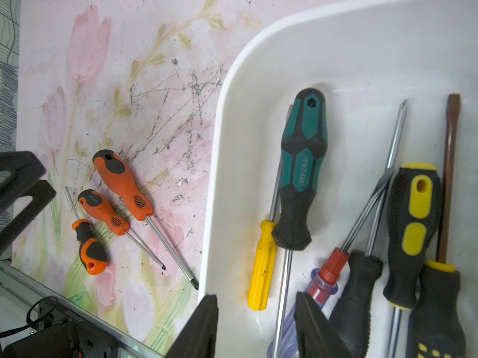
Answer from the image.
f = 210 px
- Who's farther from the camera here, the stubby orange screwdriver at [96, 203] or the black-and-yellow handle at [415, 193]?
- the stubby orange screwdriver
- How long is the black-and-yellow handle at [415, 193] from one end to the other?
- It measures roughly 8.4 cm.
